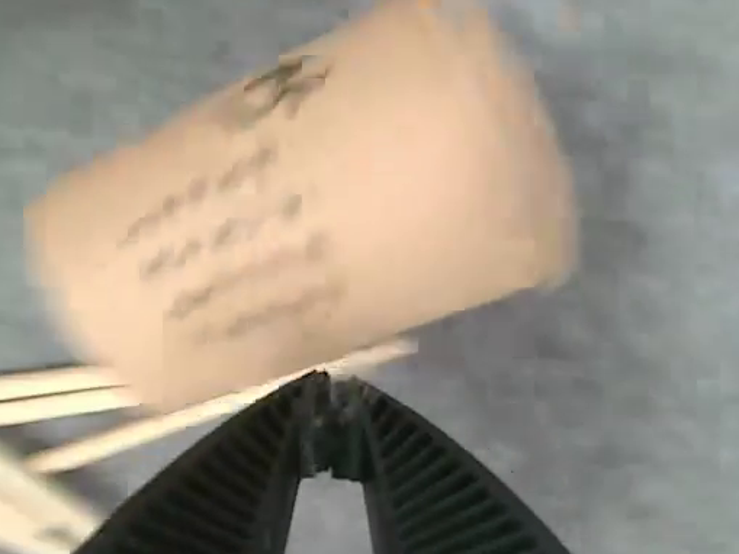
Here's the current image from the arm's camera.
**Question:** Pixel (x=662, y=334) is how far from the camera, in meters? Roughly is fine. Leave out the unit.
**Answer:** 0.21

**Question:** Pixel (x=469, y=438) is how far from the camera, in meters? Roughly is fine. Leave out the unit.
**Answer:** 0.19

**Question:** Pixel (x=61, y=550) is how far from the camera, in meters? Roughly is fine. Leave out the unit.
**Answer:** 0.16

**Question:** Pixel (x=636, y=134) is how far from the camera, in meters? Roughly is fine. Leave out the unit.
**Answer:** 0.20

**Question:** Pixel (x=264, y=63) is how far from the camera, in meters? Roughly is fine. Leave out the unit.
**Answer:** 0.17

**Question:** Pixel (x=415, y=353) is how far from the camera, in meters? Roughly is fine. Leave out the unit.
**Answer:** 0.19

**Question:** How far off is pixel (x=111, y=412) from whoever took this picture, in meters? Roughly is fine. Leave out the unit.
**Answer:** 0.17

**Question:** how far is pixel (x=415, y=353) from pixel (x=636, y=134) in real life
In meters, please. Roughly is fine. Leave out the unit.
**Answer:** 0.09

